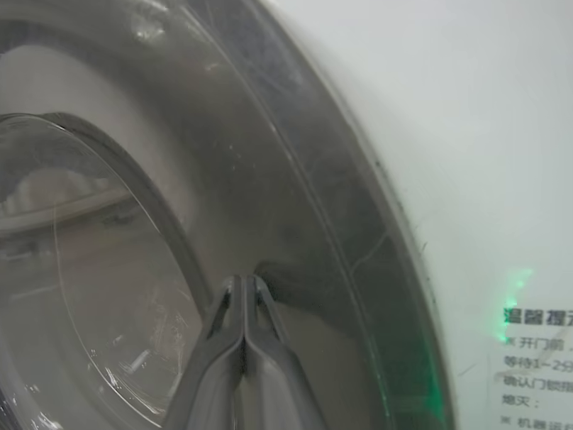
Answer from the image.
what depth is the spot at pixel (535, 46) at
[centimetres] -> 8.4 cm
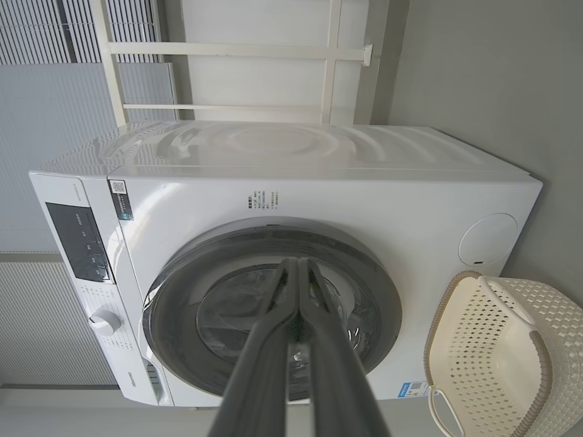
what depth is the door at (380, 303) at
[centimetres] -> 48.7 cm
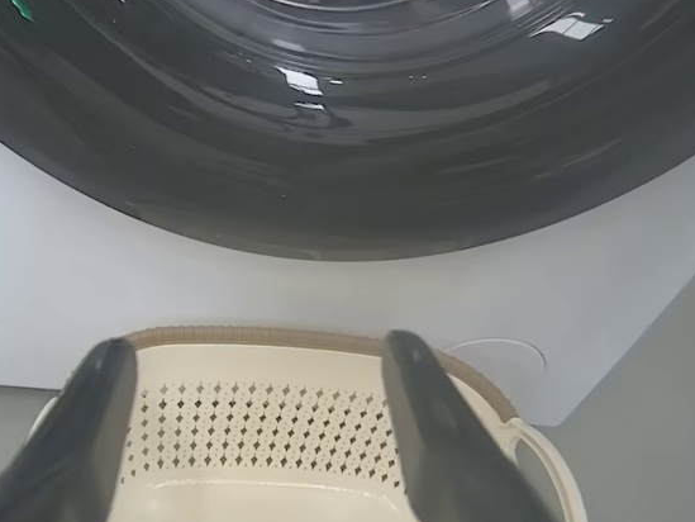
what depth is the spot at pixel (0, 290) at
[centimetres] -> 38.5 cm
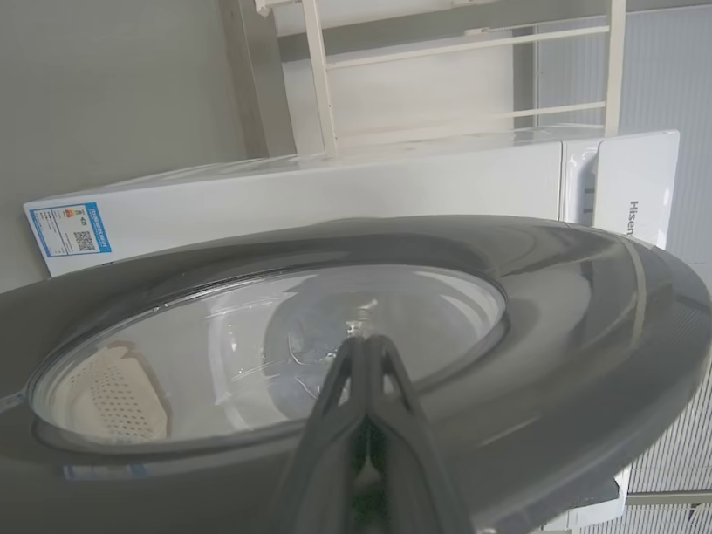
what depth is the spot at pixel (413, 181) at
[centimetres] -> 45.9 cm
